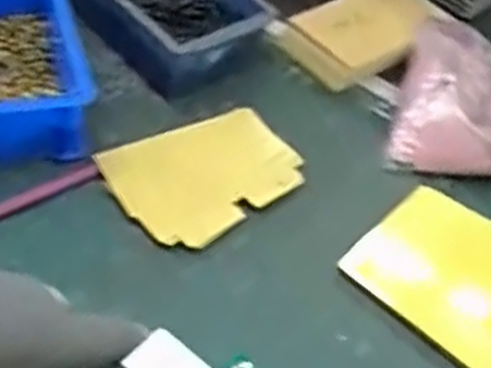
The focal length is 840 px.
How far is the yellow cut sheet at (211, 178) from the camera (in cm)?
52.9
